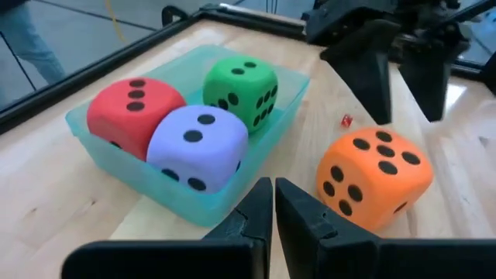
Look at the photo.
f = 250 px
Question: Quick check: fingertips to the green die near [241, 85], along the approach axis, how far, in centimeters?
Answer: 21.0 cm

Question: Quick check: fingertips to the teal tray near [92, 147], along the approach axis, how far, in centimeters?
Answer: 13.9 cm

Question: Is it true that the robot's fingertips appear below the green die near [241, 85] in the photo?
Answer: Yes

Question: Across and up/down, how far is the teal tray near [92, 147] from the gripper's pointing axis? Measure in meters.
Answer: 0.171 m to the left, then 0.036 m down

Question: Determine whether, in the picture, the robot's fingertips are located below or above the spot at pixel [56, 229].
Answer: Above

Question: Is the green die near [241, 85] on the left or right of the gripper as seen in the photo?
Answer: Left

